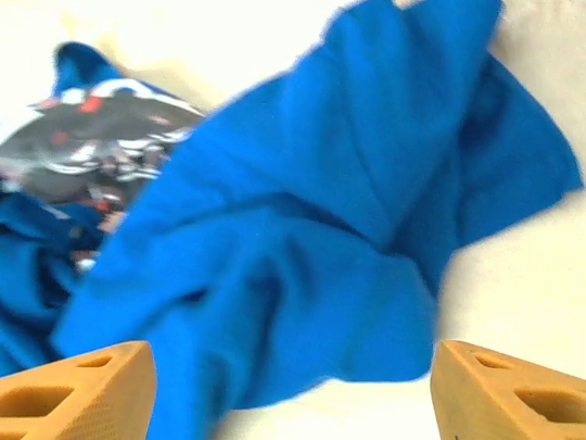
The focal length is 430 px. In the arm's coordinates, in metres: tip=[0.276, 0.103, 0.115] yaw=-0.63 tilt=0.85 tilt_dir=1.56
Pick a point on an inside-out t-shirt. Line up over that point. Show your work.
Inside-out t-shirt: pixel (304, 231)
Where the gripper would land: (421, 331)
Error right in the picture: about -0.038 m
Error up in the picture: about 0.039 m
Picture right, in the arm's axes = (cos(yaw), sin(yaw)) = (cos(-0.63), sin(-0.63)) = (0.808, -0.589)
Picture up, in the arm's axes = (-sin(yaw), cos(yaw)) = (0.589, 0.808)
Move = error right * picture right + error up * picture up = -0.038 * (0.808, -0.589) + 0.039 * (0.589, 0.808) = (-0.008, 0.054) m
Target = tip + move = (0.276, 0.103) + (-0.008, 0.054) = (0.268, 0.157) m
Length of the move = sqrt((-0.008)^2 + 0.054^2) = 0.055 m
Lined up before moving (within 0.02 m)? 0.055 >= 0.02, so no
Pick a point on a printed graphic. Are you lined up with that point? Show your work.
Printed graphic: pixel (77, 149)
Where the gripper would land: (421, 331)
Error right in the picture: about -0.178 m
Error up in the picture: about 0.094 m
Picture right, in the arm's axes = (cos(yaw), sin(yaw)) = (cos(-0.63), sin(-0.63)) = (0.808, -0.589)
Picture up, in the arm's axes = (-sin(yaw), cos(yaw)) = (0.589, 0.808)
Move = error right * picture right + error up * picture up = -0.178 * (0.808, -0.589) + 0.094 * (0.589, 0.808) = (-0.088, 0.181) m
Target = tip + move = (0.276, 0.103) + (-0.088, 0.181) = (0.188, 0.284) m
Length of the move = sqrt((-0.088)^2 + 0.181^2) = 0.201 m
Lined up (within 0.02 m)? 0.201 >= 0.02, so no
